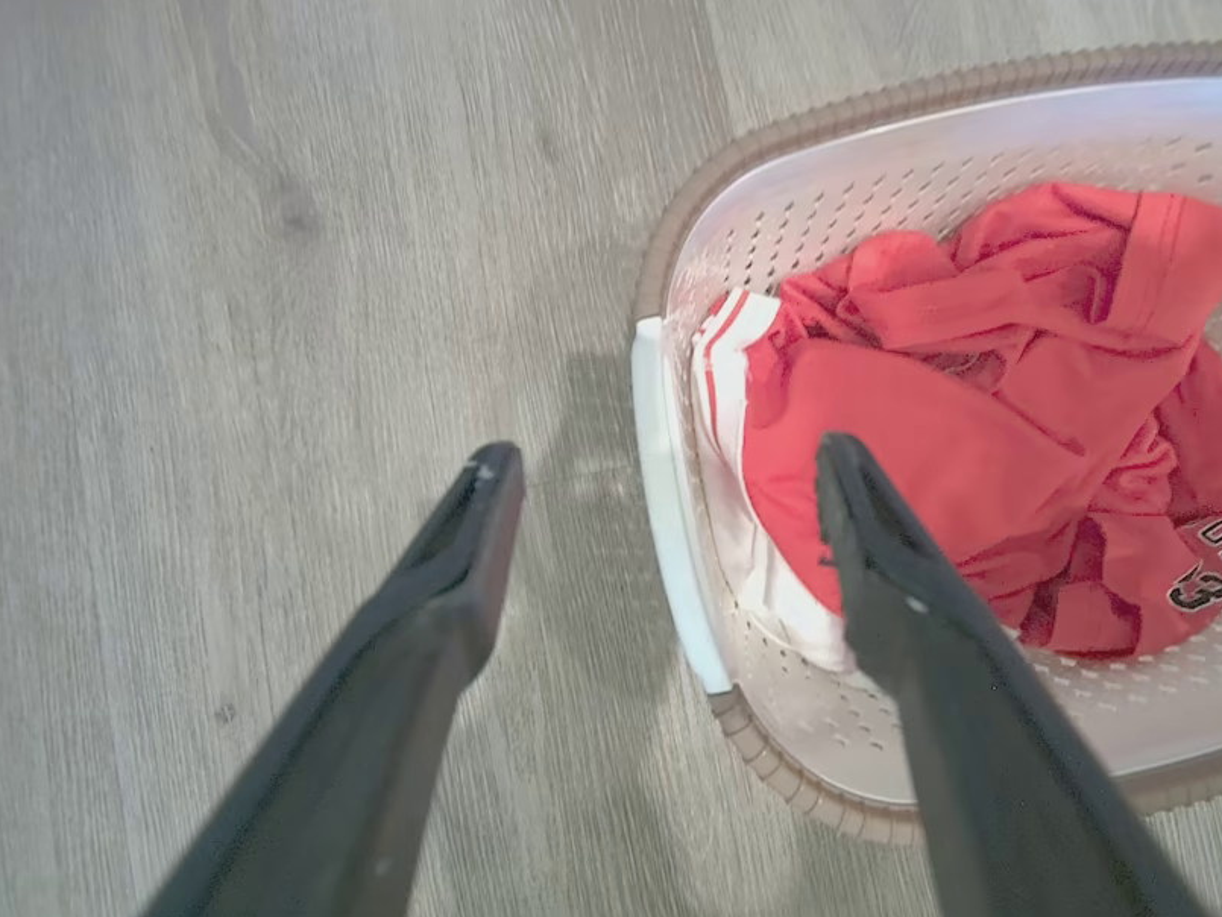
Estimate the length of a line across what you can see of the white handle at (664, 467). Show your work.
Real size ≈ 11.5 cm
Endpoints: (636, 325), (709, 693)
Apparent size = sqrt((709 - 636)^2 + (693 - 325)^2) = 375 px
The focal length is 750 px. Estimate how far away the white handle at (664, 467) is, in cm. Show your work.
Distance from the camera = focal length * real size / apparent size = 750 * 11.5 / 375 = 23.0 cm
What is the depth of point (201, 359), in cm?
38.7
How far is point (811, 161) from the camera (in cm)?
26.4
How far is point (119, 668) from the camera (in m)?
0.363
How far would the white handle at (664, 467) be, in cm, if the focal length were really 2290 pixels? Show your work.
Distance from the camera = focal length * real size / apparent size = 2290 * 11.5 / 375 = 70.2 cm
